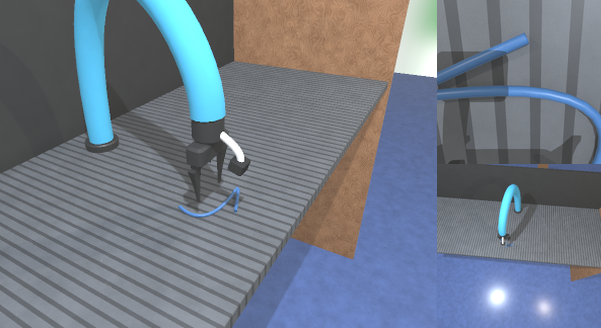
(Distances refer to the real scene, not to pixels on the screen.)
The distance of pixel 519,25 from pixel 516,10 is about 0.3 inches.
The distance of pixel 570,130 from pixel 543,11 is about 3.1 inches.
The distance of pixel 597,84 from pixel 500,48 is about 2.5 inches.
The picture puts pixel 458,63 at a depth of 4.2 inches.
